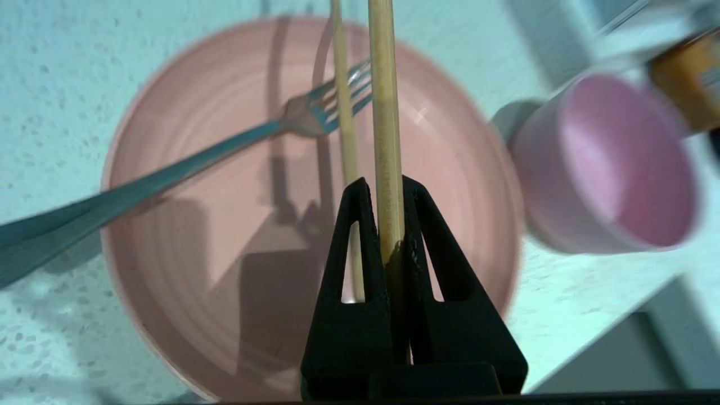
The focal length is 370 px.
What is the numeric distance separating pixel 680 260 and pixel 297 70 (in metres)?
0.348

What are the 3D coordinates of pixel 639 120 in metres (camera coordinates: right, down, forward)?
(0.202, -0.063, 0.260)

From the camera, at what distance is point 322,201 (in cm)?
21.1

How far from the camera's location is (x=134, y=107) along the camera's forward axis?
165 millimetres

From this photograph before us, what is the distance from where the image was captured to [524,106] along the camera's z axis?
28.4cm

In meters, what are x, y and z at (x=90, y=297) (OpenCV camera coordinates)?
(-0.120, 0.040, 0.162)

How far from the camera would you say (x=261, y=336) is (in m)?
0.175

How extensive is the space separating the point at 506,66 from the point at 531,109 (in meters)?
0.041

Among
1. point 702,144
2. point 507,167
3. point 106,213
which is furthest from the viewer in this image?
point 702,144

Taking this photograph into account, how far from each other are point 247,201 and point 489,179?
14.5cm

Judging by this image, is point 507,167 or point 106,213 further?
point 507,167

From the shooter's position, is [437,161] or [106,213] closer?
[106,213]

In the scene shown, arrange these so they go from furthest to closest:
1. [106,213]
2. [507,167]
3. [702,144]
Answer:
[702,144], [507,167], [106,213]

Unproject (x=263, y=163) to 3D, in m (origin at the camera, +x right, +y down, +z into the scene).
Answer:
(-0.055, -0.025, 0.208)

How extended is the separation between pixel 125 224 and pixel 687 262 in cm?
41.6

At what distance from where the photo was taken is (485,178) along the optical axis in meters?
0.227

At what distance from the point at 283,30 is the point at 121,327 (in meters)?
0.178

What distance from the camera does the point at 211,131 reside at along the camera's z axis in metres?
0.199

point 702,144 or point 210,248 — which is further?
point 702,144

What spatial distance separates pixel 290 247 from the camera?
195 mm

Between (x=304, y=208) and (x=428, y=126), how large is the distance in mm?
100

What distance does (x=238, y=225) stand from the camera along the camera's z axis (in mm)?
190

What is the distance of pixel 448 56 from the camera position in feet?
0.921
